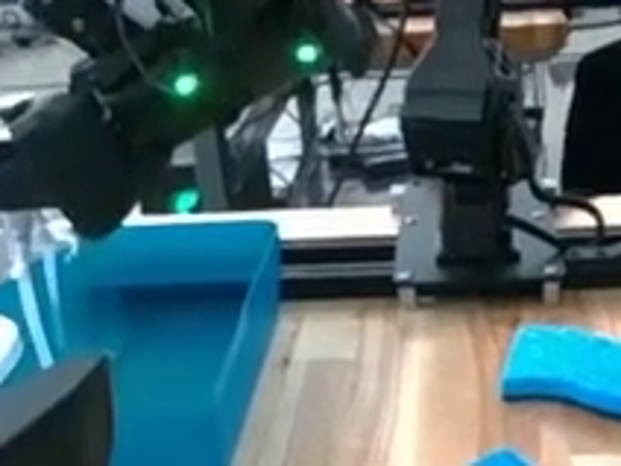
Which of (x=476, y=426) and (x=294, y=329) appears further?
(x=294, y=329)

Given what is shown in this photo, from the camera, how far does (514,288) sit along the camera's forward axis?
705 mm

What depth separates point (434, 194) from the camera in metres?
0.85

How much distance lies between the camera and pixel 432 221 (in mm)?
808

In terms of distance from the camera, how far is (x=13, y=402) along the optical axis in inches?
3.65

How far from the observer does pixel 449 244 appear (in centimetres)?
72.4

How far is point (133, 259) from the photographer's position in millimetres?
752

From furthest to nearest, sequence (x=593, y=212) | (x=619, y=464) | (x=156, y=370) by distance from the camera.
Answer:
(x=593, y=212), (x=156, y=370), (x=619, y=464)

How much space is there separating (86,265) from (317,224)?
20.9 cm

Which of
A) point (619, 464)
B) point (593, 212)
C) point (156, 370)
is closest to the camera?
point (619, 464)

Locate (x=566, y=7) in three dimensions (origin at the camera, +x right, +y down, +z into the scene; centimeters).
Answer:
(53.3, -46.7, 193.5)

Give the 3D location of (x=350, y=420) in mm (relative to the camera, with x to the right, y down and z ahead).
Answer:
(26, 116, 586)

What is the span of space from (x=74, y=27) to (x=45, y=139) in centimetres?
5.8

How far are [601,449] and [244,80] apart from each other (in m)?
0.29

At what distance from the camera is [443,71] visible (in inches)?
25.52

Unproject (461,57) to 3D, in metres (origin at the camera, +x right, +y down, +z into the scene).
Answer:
(0.104, -0.120, 0.645)

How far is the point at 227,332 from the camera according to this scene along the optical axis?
708mm

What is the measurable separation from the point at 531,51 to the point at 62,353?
1.38 m

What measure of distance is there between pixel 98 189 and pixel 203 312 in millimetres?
294

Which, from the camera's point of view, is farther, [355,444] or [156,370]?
[156,370]

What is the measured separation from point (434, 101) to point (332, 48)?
19.4 centimetres

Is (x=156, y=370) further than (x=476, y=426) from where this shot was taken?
Yes

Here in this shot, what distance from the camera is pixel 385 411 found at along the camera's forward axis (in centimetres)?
59.2
